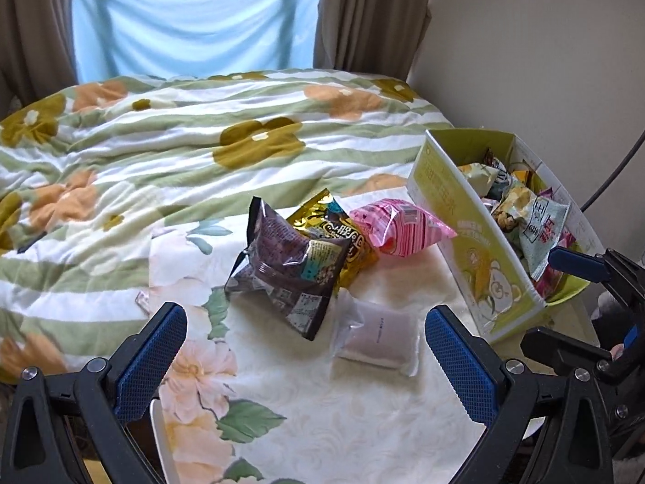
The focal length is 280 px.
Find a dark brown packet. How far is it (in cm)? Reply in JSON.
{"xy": [289, 266], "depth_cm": 26.6}
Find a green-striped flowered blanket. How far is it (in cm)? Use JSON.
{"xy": [147, 151], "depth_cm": 72.1}
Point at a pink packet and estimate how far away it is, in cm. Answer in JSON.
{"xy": [400, 229], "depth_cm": 32.6}
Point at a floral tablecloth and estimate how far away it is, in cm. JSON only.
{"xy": [308, 441], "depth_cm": 22.3}
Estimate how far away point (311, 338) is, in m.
0.294
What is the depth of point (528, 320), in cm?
23.7
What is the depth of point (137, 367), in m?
0.068
